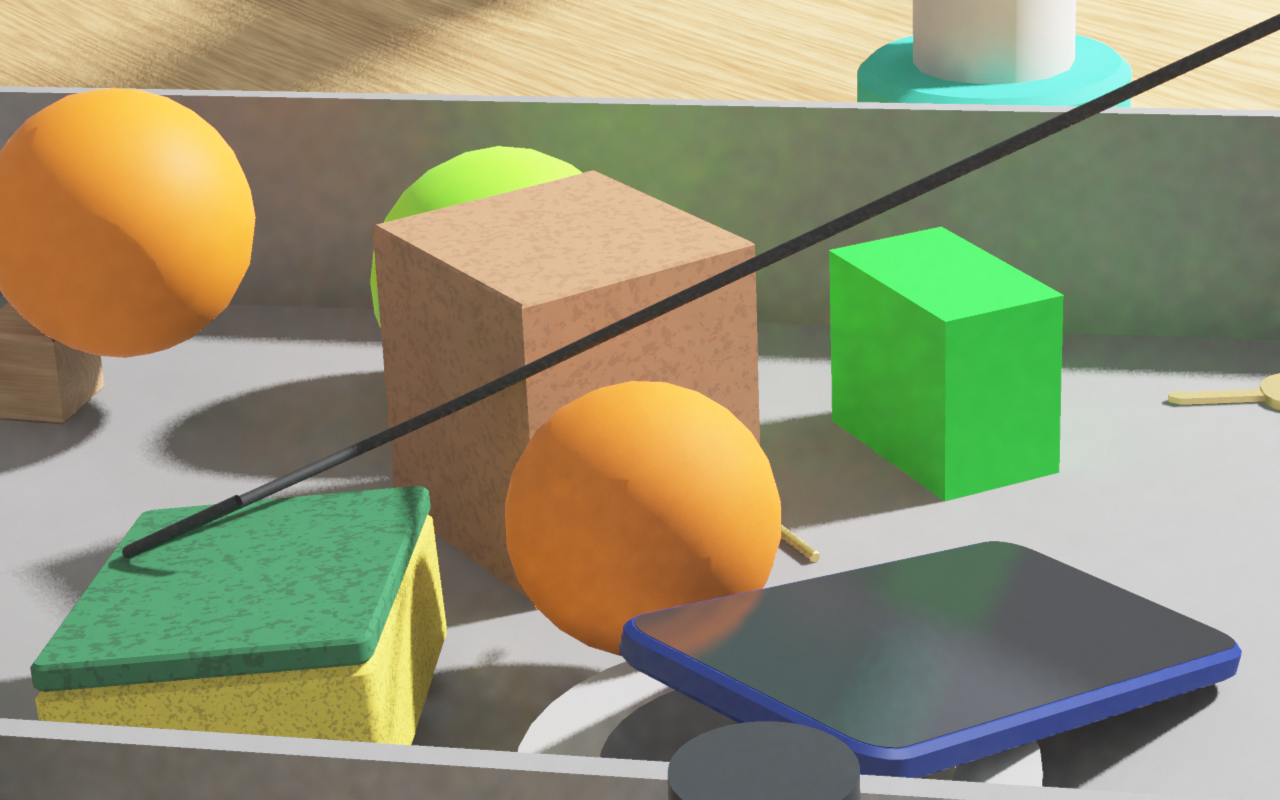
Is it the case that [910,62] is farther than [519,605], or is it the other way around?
[910,62]

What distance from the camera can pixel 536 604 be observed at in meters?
0.643

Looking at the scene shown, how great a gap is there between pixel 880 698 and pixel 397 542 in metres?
0.126

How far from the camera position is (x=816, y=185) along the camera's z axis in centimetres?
86.1

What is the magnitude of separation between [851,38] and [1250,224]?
1.227 ft

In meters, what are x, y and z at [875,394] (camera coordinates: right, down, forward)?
(0.067, -0.002, 0.781)

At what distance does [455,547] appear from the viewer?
741 mm

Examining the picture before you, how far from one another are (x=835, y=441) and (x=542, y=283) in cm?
14.1

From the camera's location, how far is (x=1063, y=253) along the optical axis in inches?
33.62

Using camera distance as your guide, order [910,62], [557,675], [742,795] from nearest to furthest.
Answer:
[742,795]
[557,675]
[910,62]

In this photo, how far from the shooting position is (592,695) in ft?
2.027

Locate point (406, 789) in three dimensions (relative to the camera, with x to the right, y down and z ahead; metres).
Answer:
(-0.042, 0.071, 0.503)

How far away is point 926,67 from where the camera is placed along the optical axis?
101.4cm

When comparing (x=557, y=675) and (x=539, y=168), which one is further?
(x=539, y=168)

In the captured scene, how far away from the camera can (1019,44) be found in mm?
994

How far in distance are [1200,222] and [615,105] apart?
0.183 m

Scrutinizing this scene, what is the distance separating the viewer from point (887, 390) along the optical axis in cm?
77.4

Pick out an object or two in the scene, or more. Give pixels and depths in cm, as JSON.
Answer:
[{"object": "sponge", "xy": [260, 623], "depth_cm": 58.8}]
